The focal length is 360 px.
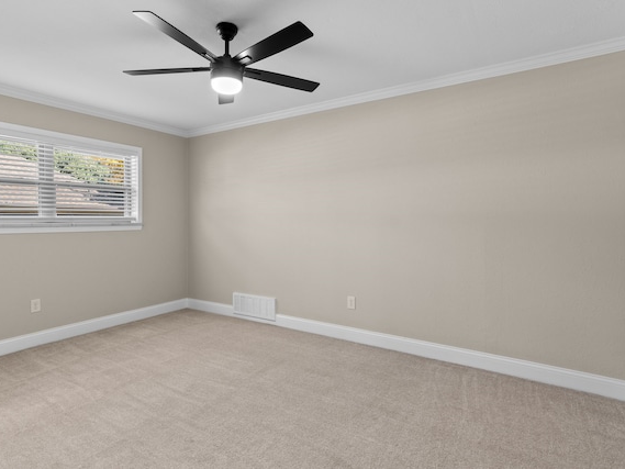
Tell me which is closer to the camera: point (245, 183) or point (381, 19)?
point (381, 19)

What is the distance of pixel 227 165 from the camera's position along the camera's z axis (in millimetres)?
4599

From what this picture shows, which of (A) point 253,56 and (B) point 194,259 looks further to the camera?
(B) point 194,259

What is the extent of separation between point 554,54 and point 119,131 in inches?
168

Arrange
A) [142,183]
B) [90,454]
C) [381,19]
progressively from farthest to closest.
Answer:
[142,183]
[381,19]
[90,454]

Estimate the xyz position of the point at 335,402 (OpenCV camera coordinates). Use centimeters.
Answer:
(15, 114, 247)

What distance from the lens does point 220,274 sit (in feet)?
15.4

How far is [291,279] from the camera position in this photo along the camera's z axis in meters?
4.12

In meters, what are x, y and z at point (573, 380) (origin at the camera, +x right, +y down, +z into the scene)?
(1.89, 1.06, 2.69)

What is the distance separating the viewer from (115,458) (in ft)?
6.08

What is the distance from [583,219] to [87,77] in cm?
405

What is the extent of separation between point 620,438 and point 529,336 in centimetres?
84

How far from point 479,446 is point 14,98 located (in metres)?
4.57

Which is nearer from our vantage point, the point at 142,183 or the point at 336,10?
the point at 336,10

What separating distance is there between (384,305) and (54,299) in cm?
333

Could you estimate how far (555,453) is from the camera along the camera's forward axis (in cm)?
197

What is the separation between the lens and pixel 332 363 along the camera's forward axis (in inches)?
124

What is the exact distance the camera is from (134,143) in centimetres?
431

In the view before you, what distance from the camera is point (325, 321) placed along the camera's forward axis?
388 centimetres

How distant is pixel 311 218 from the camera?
396 cm

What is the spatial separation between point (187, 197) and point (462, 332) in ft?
12.4

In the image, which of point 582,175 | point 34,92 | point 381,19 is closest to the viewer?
point 381,19

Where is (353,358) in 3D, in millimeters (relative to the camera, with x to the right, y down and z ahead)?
(359, 1105, 3248)
